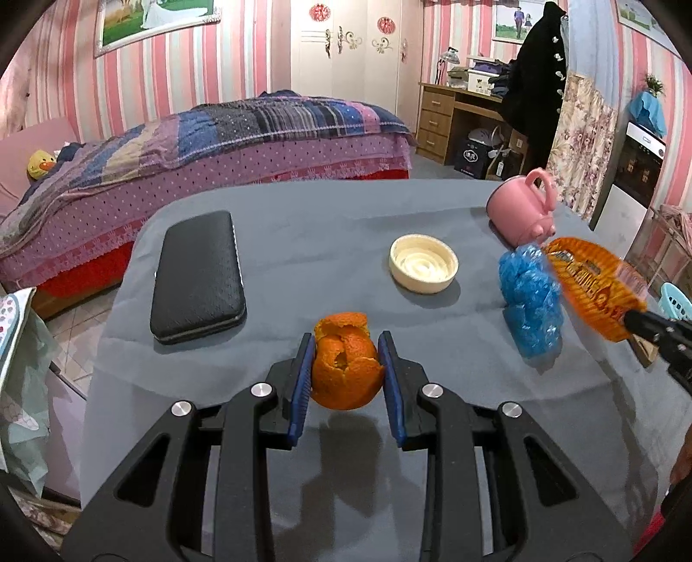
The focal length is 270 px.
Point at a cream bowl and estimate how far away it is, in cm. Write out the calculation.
Position in the image: (424, 264)
Endpoints: (388, 253), (455, 275)
Size in the image = √((455 − 388)² + (275 − 253)²) = 71 px
Actual size ≈ 6.2 cm
Distance from the camera = focal length × actual size / size in the image = 270 × 6.2 / 71 = 23.6 cm
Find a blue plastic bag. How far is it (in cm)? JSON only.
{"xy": [530, 298], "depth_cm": 16.2}
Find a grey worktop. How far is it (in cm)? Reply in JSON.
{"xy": [303, 242], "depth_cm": 25.3}
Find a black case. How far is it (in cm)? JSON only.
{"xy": [199, 277], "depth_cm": 19.6}
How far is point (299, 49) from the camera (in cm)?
168.3
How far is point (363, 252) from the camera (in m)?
0.246
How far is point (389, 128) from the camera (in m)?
1.077
